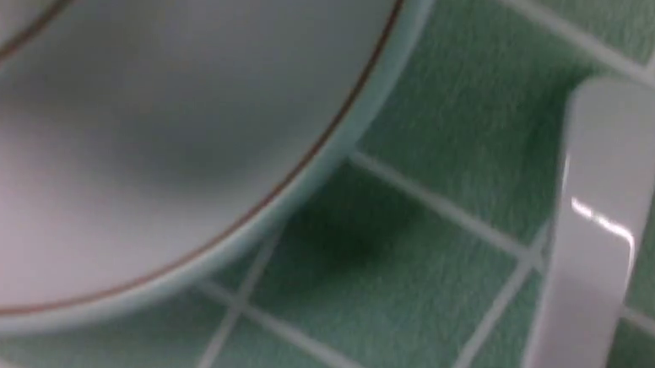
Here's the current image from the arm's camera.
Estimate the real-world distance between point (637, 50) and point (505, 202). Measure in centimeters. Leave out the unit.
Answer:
3.8
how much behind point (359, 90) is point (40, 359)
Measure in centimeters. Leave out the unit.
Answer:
3.7
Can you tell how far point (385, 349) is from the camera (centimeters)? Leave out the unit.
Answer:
16.3
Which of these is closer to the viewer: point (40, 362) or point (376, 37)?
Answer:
point (376, 37)
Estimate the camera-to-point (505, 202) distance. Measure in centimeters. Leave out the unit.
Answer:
15.5
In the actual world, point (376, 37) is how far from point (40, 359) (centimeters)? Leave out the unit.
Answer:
10.4
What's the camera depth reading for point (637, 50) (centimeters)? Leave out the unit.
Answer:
14.7
